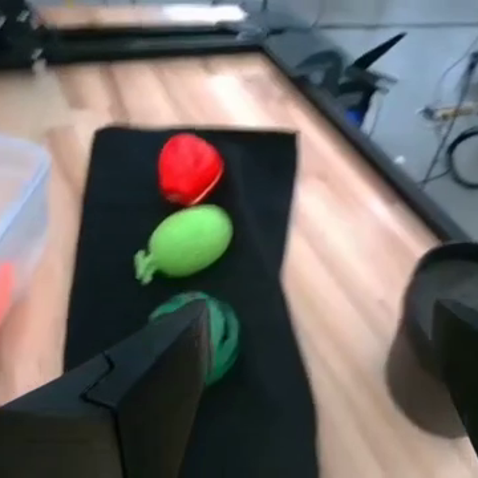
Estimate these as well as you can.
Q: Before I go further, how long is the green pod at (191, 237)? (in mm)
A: about 79 mm
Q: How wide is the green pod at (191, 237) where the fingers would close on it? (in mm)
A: about 49 mm
